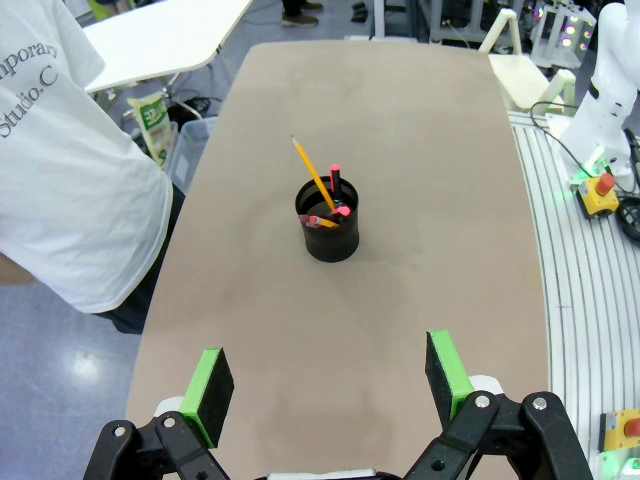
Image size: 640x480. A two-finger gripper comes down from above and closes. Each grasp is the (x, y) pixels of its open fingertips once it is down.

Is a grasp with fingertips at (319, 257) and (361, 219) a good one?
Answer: No

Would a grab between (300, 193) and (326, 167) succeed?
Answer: Yes

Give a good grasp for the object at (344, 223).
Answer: [[291, 231], [342, 195]]

